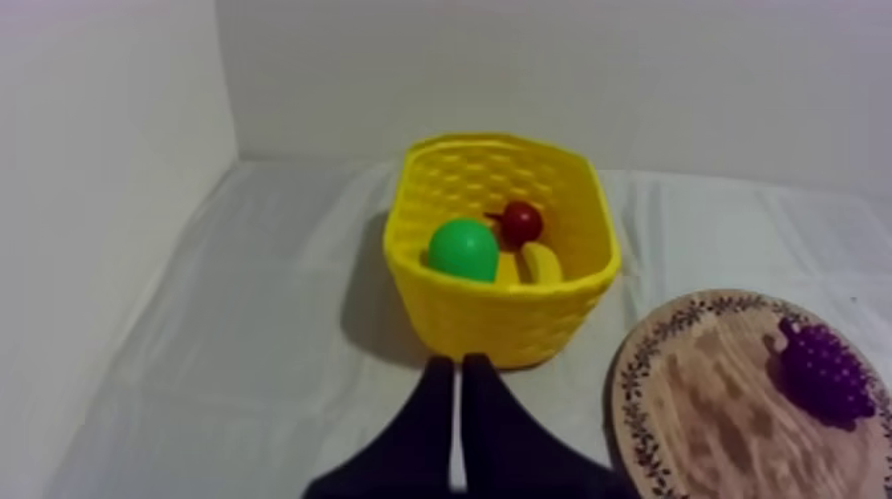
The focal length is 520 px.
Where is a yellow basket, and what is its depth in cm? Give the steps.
Pixel: (491, 320)
Opposite edges: (385, 226), (616, 277)
Size in pixels = sqrt((616 - 385)^2 + (277 - 226)^2) = 237 px
True size: about 18.9 cm
Distance = focal length * true size / size in pixels = 520 * 18.9 / 237 = 41.5 cm
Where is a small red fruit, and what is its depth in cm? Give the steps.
Pixel: (520, 220)
Opposite edges: (507, 205), (527, 241)
Size in pixels = sqrt((527 - 507)^2 + (241 - 205)^2) = 41 px
True size: about 4.5 cm
Distance = focal length * true size / size in pixels = 520 * 4.5 / 41 = 57.1 cm
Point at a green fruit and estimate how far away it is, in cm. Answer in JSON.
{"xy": [462, 250], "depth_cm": 48.7}
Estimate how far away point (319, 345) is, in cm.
46.8
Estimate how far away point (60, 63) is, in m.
0.34
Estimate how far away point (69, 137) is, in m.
0.37
